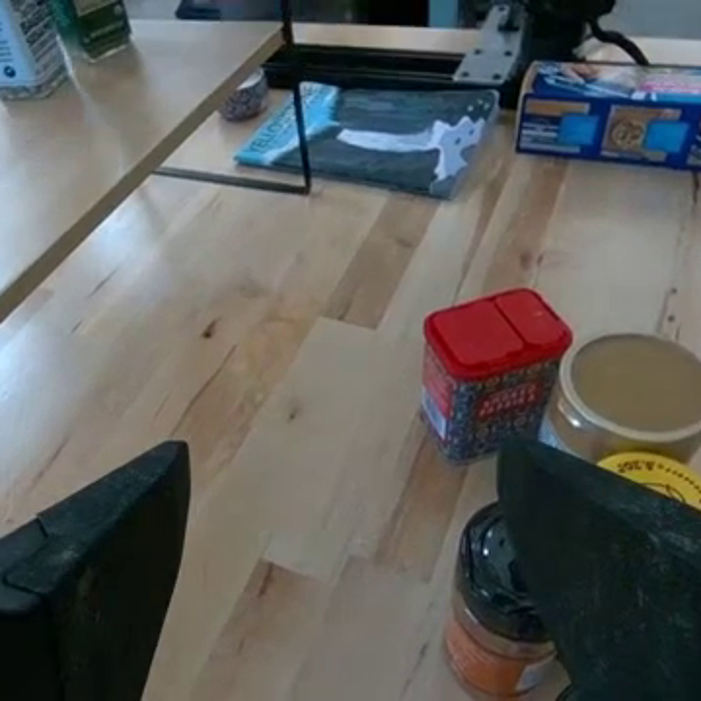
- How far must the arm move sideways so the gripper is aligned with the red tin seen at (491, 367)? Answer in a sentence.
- The lateral offset of the red tin seen at (491, 367) from the gripper fingertips is 3.7 inches to the right.
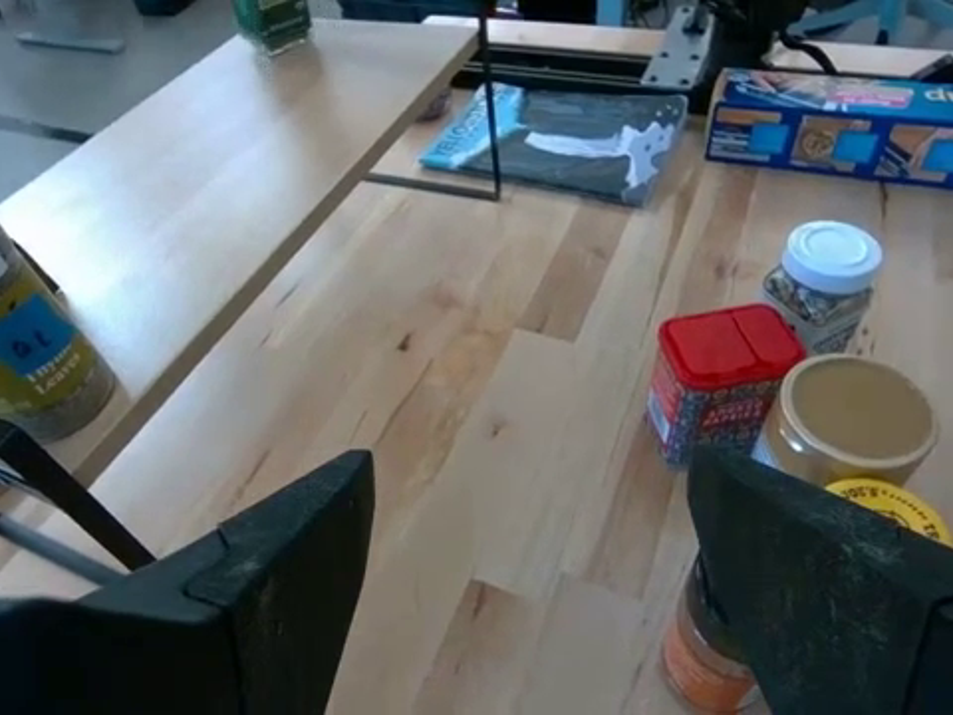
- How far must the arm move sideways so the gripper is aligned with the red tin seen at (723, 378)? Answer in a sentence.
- The lateral offset of the red tin seen at (723, 378) from the gripper fingertips is 4.6 inches to the right.
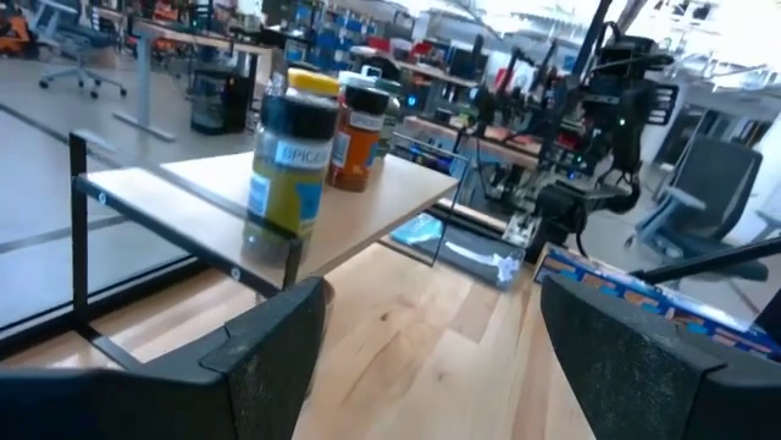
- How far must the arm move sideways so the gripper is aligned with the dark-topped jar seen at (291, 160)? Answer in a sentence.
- The lateral offset of the dark-topped jar seen at (291, 160) from the gripper fingertips is 2.7 inches to the left.
